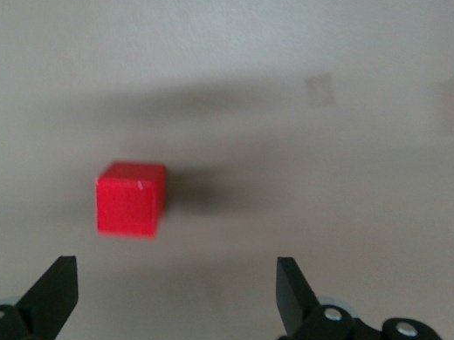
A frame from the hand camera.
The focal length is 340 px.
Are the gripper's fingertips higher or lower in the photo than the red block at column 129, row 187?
lower
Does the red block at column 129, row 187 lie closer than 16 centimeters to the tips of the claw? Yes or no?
yes
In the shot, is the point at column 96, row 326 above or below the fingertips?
below
